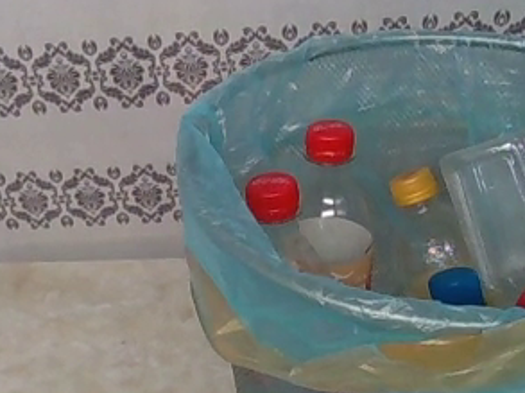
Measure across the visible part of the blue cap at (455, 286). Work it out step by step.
True span: about 3.1 cm
Edges: (429, 286), (481, 286)
Span in the image = 481 - 429 = 52 px
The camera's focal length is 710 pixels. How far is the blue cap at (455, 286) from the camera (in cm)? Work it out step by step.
Depth = focal length * true span / span in the image = 710 * 3.1 / 52 = 42.3 cm
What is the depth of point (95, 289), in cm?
71.1
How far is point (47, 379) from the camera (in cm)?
62.1
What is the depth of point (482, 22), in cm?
59.7
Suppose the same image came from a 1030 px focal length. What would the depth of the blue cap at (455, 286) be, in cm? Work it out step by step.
Depth = focal length * true span / span in the image = 1030 * 3.1 / 52 = 61.4 cm
